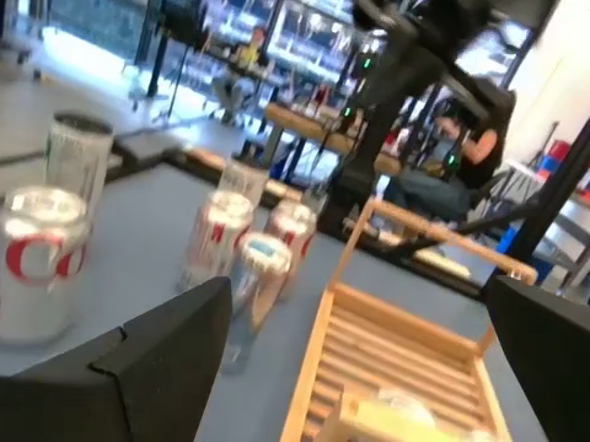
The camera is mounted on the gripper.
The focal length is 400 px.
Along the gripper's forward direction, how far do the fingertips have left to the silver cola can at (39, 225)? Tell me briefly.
Approx. 18.1 cm.
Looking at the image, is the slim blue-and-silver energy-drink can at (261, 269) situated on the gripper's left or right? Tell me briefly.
From what I can see, left.
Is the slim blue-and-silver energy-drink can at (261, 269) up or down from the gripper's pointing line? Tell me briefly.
Go down.
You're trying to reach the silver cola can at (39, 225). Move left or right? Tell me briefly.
left
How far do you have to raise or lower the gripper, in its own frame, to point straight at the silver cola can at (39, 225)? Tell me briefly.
Go 4.6 cm down.
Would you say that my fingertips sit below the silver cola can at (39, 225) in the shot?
Yes.
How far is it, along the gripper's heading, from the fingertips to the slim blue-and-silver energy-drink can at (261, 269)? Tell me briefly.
Around 21.9 cm to go.
